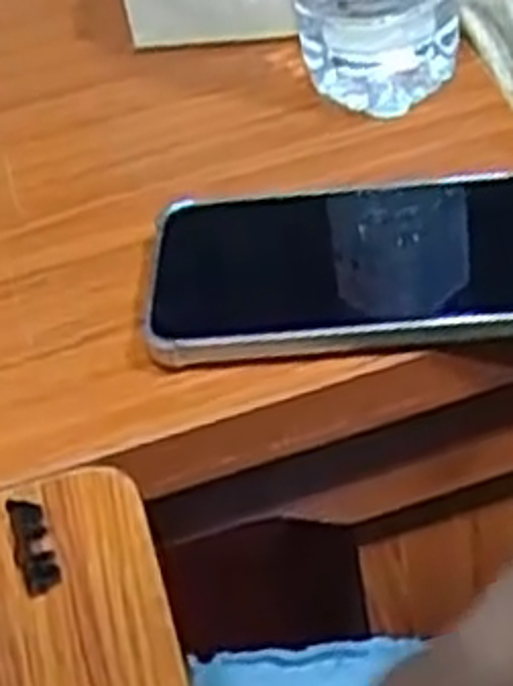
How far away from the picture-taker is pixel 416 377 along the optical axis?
46.5 cm

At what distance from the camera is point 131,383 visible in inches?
18.47

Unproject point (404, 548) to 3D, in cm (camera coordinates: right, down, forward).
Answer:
(7.1, 9.9, 61.6)

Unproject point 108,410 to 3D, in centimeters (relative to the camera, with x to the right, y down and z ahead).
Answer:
(-5.2, 2.4, 46.3)

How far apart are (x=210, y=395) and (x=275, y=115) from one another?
0.171 meters

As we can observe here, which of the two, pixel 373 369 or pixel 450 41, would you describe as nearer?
pixel 373 369

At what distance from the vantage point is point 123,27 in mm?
642

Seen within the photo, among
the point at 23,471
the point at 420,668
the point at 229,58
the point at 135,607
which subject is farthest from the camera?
the point at 229,58

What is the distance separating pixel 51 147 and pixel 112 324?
0.123 metres

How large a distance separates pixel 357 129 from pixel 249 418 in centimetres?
16.2

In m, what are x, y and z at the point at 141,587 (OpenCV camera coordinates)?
(-0.035, 0.076, 0.407)

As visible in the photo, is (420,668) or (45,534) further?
(45,534)

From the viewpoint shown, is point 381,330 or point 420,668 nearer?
point 420,668

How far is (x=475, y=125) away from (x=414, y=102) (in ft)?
0.127

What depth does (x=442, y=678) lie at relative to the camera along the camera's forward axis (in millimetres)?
309

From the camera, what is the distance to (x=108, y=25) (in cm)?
64.7

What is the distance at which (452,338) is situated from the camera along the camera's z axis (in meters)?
0.453

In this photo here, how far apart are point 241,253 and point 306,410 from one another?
113 millimetres

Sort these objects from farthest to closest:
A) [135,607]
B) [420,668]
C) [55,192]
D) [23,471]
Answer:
1. [55,192]
2. [23,471]
3. [135,607]
4. [420,668]

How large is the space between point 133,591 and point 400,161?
0.226 m

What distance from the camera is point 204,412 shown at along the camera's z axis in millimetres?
455

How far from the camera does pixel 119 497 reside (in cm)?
43.3

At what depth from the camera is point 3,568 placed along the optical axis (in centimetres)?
42.0
